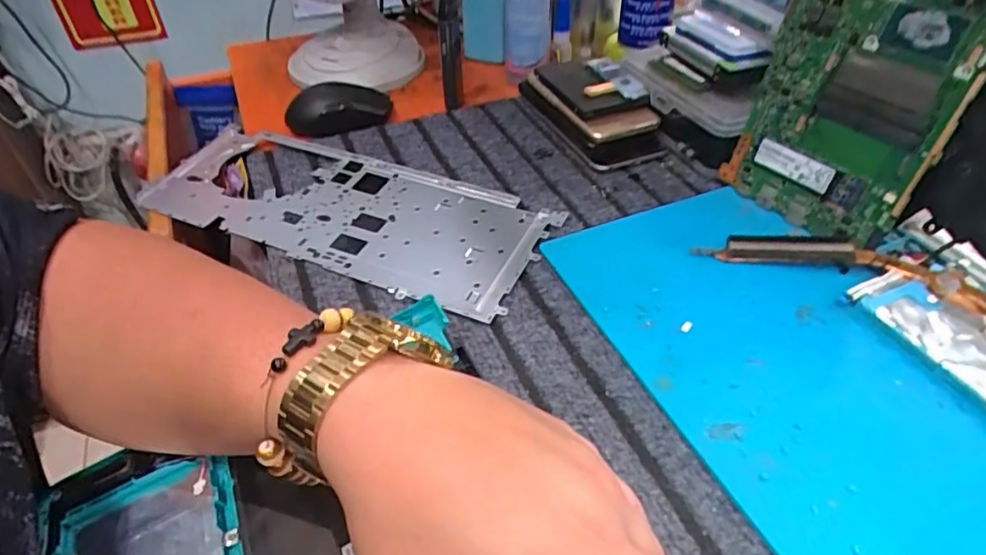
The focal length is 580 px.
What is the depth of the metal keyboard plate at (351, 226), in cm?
47.9
